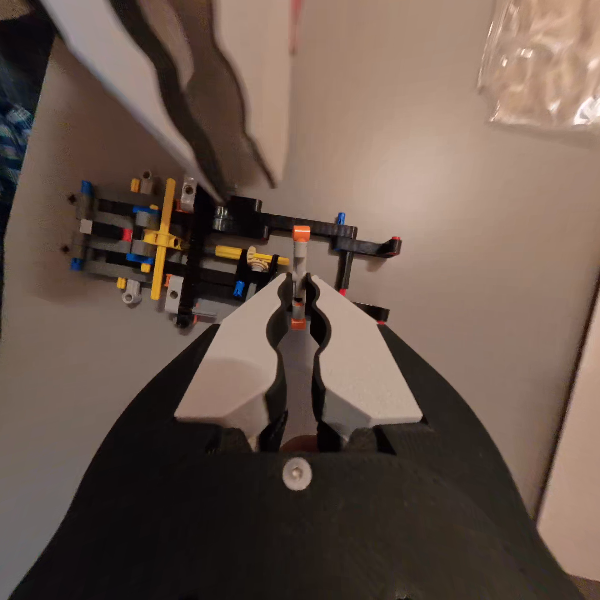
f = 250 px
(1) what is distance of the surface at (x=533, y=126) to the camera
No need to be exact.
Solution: Roughly 16 cm from the viewpoint.
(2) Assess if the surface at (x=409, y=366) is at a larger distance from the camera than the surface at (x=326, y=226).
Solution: no
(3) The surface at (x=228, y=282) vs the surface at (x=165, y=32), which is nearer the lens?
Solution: The surface at (x=165, y=32) sits closer.
